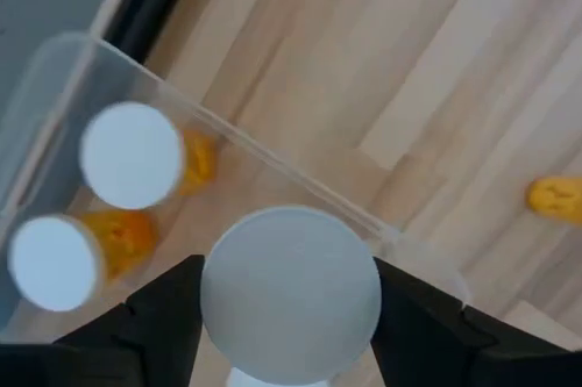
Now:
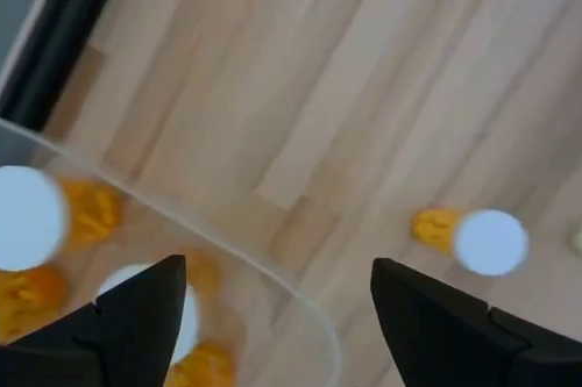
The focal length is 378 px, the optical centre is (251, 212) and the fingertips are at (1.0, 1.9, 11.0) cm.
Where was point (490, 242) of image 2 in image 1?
out of view
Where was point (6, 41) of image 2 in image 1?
out of view
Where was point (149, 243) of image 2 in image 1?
[241, 197]
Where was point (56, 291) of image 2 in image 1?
[147, 238]
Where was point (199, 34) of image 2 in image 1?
out of view
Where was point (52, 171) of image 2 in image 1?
[163, 110]
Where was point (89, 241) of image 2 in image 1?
[184, 190]
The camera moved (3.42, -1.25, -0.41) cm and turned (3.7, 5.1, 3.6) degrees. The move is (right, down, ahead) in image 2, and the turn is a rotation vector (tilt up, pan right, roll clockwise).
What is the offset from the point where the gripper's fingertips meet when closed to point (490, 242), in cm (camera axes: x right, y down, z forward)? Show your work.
Match in image 1: out of view, so can't triangulate
Estimated depth ≈ 14.4 cm
Right of the camera = (x − centre x) × depth / focal length = (490 − 251) × 14.4 / 378 = 9.1 cm
Down from the camera = (y − centre y) × depth / focal length = (242 − 212) × 14.4 / 378 = 1.1 cm
Offset = (right, down, depth) − fingertips = (9.1, 1.1, 14.4) − (1.0, 1.9, 11.0) = (8.1, -0.8, 3.4) cm
If I closed now, would that point be between the fingertips? no
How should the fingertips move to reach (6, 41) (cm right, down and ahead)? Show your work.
Match in image 1: out of view, so can't triangulate
Estimated depth ≈ 21.9 cm
Right of the camera ≈ -14.4 cm
Down from the camera ≈ -10.1 cm
Offset = (right, down, depth) − fingertips = (-14.4, -10.1, 21.9) − (1.0, 1.9, 11.0) = (-15.4, -12.0, 10.9) cm
If I closed now, would that point be between the fingertips? no
